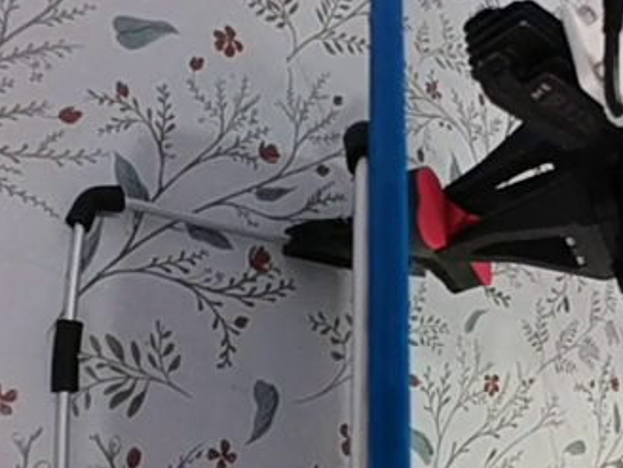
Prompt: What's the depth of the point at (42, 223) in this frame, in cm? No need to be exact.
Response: It's about 24 cm away.

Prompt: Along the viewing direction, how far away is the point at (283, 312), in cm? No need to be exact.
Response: Looks like 29 cm.

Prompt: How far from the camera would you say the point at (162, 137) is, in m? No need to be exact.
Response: 0.28 m, roughly.

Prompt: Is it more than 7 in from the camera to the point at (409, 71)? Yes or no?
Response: yes

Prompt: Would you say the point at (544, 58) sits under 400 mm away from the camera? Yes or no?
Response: yes

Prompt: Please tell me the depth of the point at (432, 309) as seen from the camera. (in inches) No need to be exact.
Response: I'd say 14 in.

